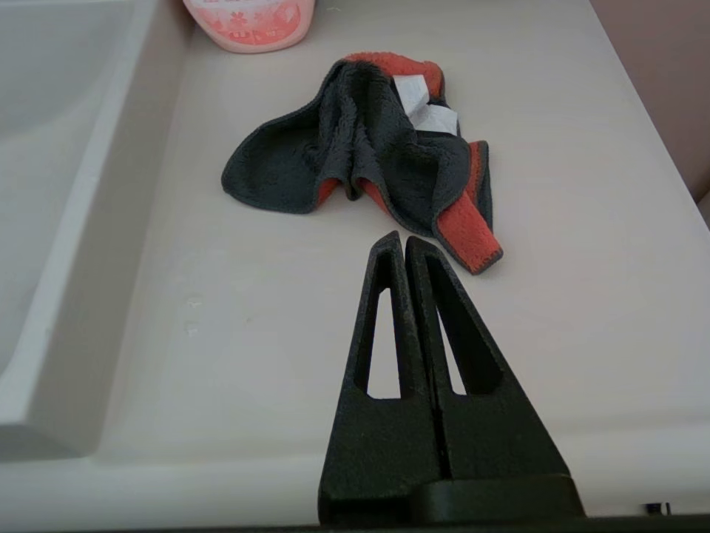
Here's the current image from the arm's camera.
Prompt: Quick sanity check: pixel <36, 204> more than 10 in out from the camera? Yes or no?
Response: Yes.

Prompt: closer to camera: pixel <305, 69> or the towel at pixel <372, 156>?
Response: The towel at pixel <372, 156>.

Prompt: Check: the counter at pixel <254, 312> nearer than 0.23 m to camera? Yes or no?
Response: No.

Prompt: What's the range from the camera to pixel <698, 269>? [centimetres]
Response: 28.2 cm.

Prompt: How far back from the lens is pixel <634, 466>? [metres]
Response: 0.234 m.

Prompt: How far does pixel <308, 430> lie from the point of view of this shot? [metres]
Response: 0.252 m.

